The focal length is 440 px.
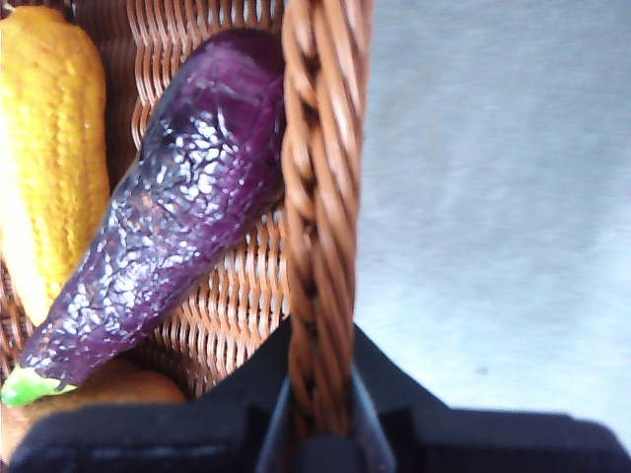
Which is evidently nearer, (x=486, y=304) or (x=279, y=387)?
(x=279, y=387)

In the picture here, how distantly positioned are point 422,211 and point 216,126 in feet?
0.582

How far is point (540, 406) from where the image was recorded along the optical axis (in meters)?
0.269

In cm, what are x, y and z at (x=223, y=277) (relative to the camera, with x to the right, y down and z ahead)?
(-4.2, 1.8, 18.4)

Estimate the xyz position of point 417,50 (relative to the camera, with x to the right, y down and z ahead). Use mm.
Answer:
(55, -108, 260)

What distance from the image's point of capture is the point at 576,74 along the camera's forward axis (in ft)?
0.780

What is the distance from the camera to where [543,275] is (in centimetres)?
26.0

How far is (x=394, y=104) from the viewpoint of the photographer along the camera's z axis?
0.271 metres

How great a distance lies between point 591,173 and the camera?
0.243m

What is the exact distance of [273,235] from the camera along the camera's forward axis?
0.554 ft

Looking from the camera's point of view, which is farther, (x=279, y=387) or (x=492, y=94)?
(x=492, y=94)

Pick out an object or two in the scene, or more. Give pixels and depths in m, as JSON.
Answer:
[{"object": "eggplant", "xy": [177, 218], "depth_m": 0.139}, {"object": "yellow vegetable", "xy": [49, 159], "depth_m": 0.183}, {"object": "brown potato", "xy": [118, 385], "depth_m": 0.202}]

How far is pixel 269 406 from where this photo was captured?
0.076 meters

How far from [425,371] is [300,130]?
24.7 centimetres

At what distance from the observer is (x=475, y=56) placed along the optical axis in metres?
0.251

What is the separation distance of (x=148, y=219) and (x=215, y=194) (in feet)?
0.088

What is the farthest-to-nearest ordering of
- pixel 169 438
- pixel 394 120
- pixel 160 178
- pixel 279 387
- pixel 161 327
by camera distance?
pixel 394 120 → pixel 161 327 → pixel 160 178 → pixel 279 387 → pixel 169 438

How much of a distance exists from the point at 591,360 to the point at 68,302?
270mm
